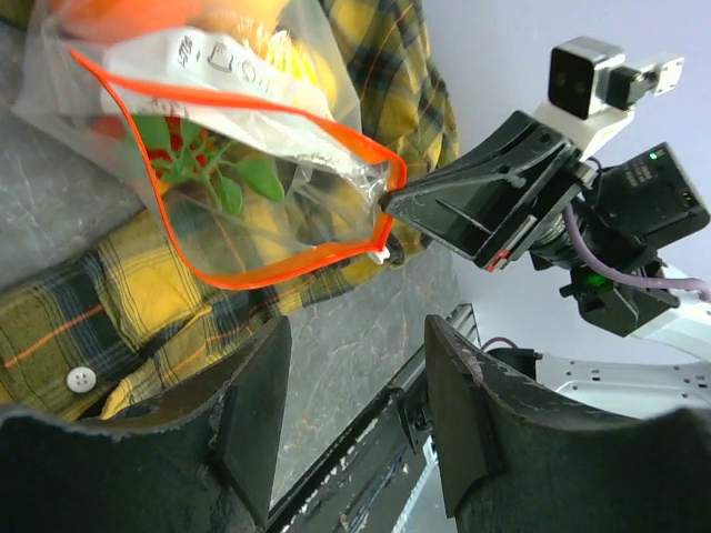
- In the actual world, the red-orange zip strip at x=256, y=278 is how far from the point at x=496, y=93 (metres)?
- roughly 0.69m
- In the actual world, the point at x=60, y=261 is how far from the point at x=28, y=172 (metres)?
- roughly 0.05m
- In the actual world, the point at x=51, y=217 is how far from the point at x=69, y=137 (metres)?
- roughly 0.04m
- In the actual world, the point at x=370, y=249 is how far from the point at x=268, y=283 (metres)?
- roughly 0.08m
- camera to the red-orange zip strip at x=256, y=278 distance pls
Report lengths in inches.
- roughly 9in
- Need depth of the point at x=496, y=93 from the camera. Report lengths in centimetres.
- roughly 77cm
